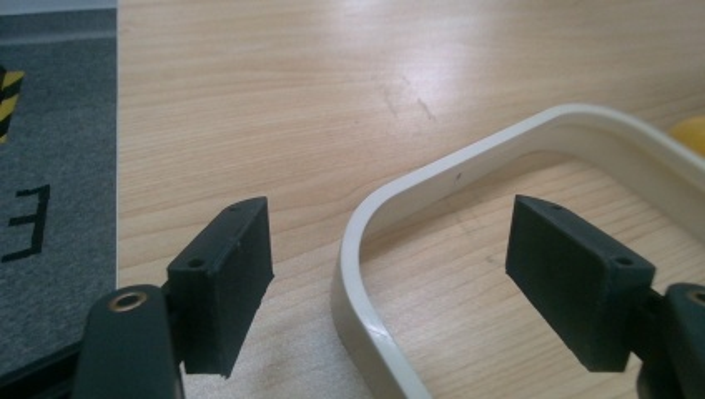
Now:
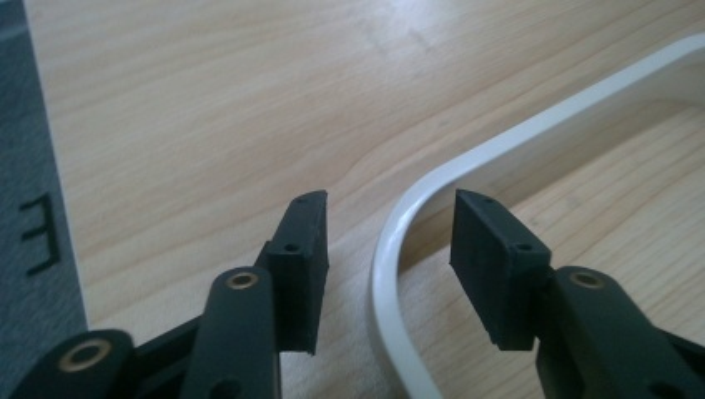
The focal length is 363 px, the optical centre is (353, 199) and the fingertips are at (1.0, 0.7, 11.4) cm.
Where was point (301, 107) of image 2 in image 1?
[322, 139]
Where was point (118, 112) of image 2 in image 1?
[175, 114]
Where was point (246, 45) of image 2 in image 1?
[287, 85]
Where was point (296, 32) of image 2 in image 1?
[328, 84]
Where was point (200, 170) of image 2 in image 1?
[231, 170]
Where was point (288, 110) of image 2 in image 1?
[311, 139]
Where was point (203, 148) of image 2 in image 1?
[237, 154]
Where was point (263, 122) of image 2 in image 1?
[289, 144]
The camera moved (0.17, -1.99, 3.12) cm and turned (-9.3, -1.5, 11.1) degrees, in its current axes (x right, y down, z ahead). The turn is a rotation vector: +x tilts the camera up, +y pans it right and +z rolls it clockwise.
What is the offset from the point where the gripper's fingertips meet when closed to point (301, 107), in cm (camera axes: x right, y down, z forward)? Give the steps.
Same point in image 1: (322, 139)
Lens distortion: small
Corrected for the turn = (322, 139) rotated by (9.3, 1.5, -11.1) degrees = (313, 83)
Parallax in y = 83 − 107 = -24 px
Pixels from centre = 83 − 199 = -116 px
Depth = (focal length × move down − pixels from centre × move ahead) / parallax = (363 × (-1.99) − (-116) × 3.12) / (-24) = (-722.37 − (-361.92)) / (-24) = -360.45 / (-24) = 15.0 cm
Right of the camera = (x − centre x) × depth / focal length = (301 − 353) × 15.0 / 363 = -2.1 cm
Down from the camera = (y − centre y) × depth / focal length = (107 − 199) × 15.0 / 363 = -3.8 cm
From the fingertips = (right, down, depth) − fingertips = (-2.1, -3.8, 15.0) − (1.0, 0.7, 11.4) = (-3.1, -4.5, 3.6) cm
Would closing now pinch that exact spot? no
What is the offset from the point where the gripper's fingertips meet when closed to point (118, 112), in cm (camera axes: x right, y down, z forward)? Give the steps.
Same point in image 1: (175, 114)
Lens distortion: small
Corrected for the turn = (175, 114) rotated by (9.3, 1.5, -11.1) degrees = (160, 88)
Parallax in x = 160 − 118 = 42 px
Pixels from centre = 160 − 353 = -193 px
Depth = (focal length × move right − pixels from centre × move ahead) / parallax = (363 × 0.17 − (-193) × 3.12) / 42 = (61.71 − (-602.16)) / 42 = 663.87 / 42 = 15.8 cm
Right of the camera = (x − centre x) × depth / focal length = (118 − 353) × 15.8 / 363 = -10.2 cm
Down from the camera = (y − centre y) × depth / focal length = (112 − 199) × 15.8 / 363 = -3.8 cm
From the fingertips = (right, down, depth) − fingertips = (-10.2, -3.8, 15.8) − (1.0, 0.7, 11.4) = (-11.2, -4.5, 4.4) cm
Would closing now pinch that exact spot? no
